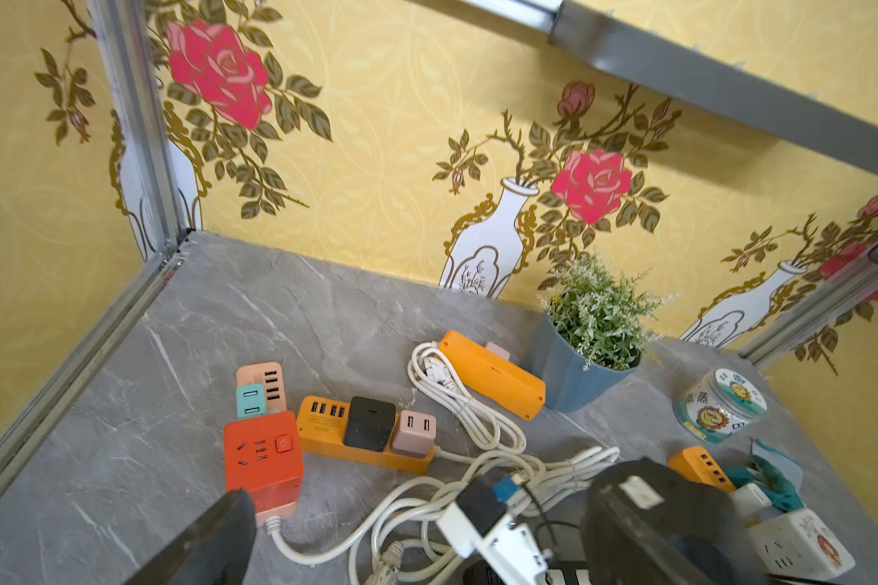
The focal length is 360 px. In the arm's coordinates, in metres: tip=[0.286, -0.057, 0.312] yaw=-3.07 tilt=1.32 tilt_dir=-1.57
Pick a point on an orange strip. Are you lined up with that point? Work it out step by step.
Orange strip: pixel (323, 434)
Spot straight below the gripper: below the picture
Error right in the picture ≈ -0.026 m
Error up in the picture ≈ 0.169 m
Picture right, in the arm's axes = (cos(yaw), sin(yaw)) = (cos(-3.07), sin(-3.07)) = (-0.997, -0.072)
Picture up, in the arm's axes = (-sin(yaw), cos(yaw)) = (0.072, -0.997)
Move = error right * picture right + error up * picture up = -0.026 * (-0.997, -0.072) + 0.169 * (0.072, -0.997) = (0.038, -0.167) m
Target = tip + move = (0.286, -0.057) + (0.038, -0.167) = (0.324, -0.224) m
Distance to move = sqrt(0.038^2 + (-0.167)^2) = 0.171 m
Lined up (within 0.02 m)? 0.171 >= 0.02, so no
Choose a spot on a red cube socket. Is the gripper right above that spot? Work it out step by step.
Red cube socket: pixel (261, 462)
Spot straight below the gripper: below the picture
Error right in the picture ≈ -0.072 m
Error up in the picture ≈ 0.105 m
Picture right, in the arm's axes = (cos(yaw), sin(yaw)) = (cos(-3.07), sin(-3.07)) = (-0.997, -0.072)
Picture up, in the arm's axes = (-sin(yaw), cos(yaw)) = (0.072, -0.997)
Move = error right * picture right + error up * picture up = -0.072 * (-0.997, -0.072) + 0.105 * (0.072, -0.997) = (0.079, -0.100) m
Target = tip + move = (0.286, -0.057) + (0.079, -0.100) = (0.365, -0.157) m
Distance to move = sqrt(0.079^2 + (-0.100)^2) = 0.127 m
Lined up (within 0.02 m)? 0.127 >= 0.02, so no
